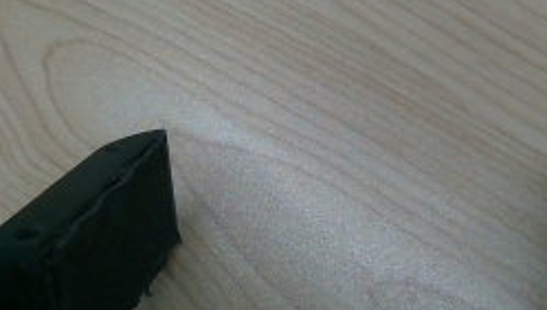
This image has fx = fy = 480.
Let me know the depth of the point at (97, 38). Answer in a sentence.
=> The depth is 0.13 metres.
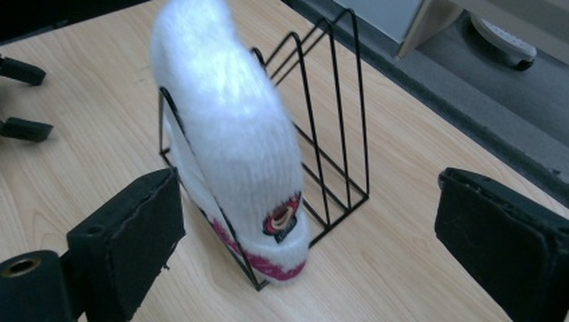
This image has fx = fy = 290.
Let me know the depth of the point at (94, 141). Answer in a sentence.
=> The depth is 0.34 metres.
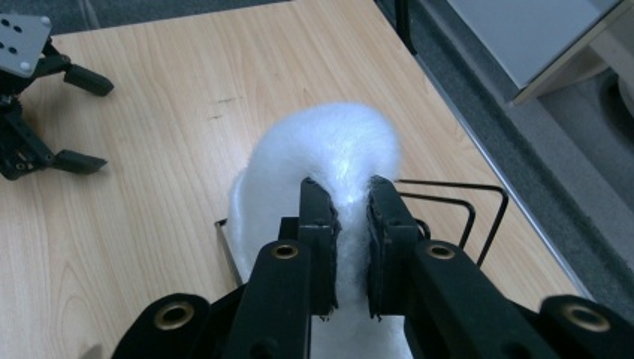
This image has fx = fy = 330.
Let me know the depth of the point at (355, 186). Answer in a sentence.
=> The depth is 0.10 metres.
